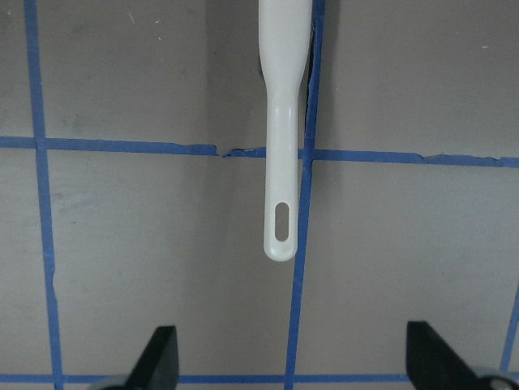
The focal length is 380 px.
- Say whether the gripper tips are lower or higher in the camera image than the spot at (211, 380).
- higher
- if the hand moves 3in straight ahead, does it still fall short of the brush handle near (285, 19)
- yes
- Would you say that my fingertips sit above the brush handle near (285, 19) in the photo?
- no
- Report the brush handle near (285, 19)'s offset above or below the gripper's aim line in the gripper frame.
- up 6.7in
